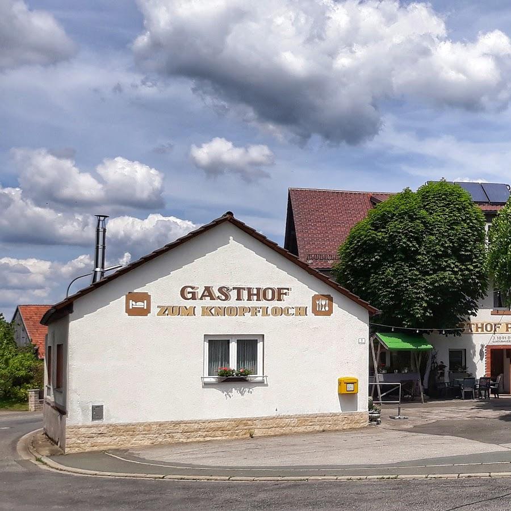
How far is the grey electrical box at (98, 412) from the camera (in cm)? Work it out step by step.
Edges: (97, 404), (97, 421)
True span ~ 37.5 cm
Apparent span = 421 - 404 = 17 px
Focal length ~ 730 px
Distance from the camera = focal length * true span / apparent span = 730 * 37.5 / 17 = 1610.3 cm
